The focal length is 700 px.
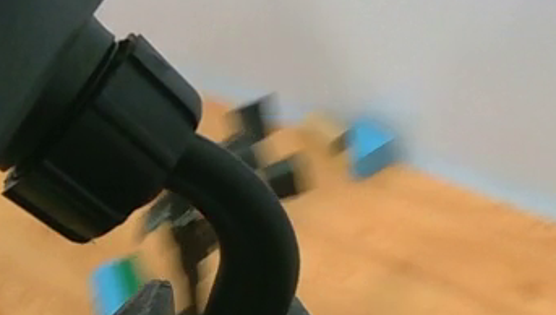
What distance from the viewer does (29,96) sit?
0.090m

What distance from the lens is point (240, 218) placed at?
0.105 m

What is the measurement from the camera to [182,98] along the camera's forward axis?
0.105 m

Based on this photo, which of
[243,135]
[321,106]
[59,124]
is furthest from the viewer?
[321,106]

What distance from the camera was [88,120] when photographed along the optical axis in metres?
0.096

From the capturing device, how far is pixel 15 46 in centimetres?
8.8

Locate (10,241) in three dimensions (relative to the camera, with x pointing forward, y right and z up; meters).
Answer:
(0.654, -0.258, -0.080)

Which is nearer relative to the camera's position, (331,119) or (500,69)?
(500,69)

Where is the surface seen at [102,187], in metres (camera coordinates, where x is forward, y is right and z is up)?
(0.100, -0.026, -0.004)

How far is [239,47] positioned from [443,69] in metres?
0.230

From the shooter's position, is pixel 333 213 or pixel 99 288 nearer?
pixel 99 288

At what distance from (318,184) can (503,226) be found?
0.580ft

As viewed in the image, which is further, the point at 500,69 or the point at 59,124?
the point at 500,69

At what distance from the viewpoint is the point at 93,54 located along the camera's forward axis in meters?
0.100

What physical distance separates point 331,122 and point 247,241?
2.057 ft

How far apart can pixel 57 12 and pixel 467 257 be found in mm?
562

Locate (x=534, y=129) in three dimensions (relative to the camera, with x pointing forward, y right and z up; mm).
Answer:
(610, 219, 23)

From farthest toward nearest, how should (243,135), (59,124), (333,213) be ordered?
(333,213)
(243,135)
(59,124)

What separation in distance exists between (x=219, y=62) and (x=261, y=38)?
0.254 ft

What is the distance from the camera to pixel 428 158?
0.695m

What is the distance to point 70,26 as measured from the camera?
0.096 meters

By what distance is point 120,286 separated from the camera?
22.19 inches

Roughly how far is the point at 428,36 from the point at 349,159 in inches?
5.91
